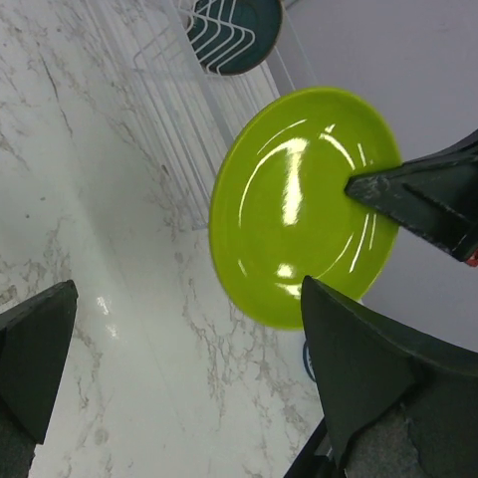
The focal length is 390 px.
Sideways distance, fingertips to the rack at pixel (x=192, y=112), in millimeters?

Right 5 millimetres.

distance from fingertips to the lime green plate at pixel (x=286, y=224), in millimeters?

127 millimetres.

Along the direction of approach, how far does the rack at pixel (x=192, y=112) lie ahead of the tips, in millimeters?

399 millimetres.

